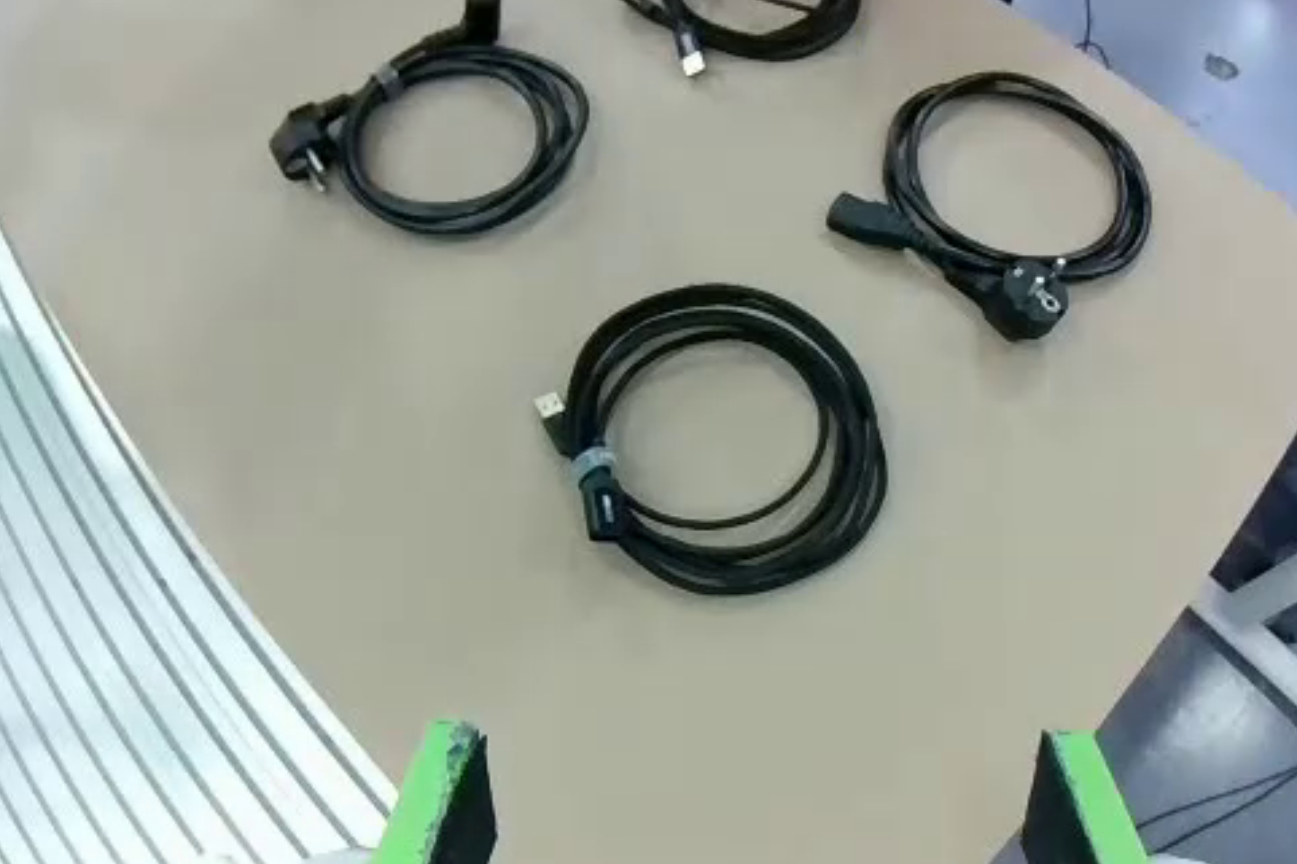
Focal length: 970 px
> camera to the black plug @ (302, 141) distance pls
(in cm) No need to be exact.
roughly 51 cm
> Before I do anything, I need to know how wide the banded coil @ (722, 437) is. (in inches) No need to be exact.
roughly 6 in
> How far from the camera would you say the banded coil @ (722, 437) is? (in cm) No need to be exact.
roughly 48 cm
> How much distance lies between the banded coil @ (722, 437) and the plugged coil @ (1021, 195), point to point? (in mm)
roughly 233 mm
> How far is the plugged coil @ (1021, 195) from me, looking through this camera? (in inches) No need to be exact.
roughly 21 in
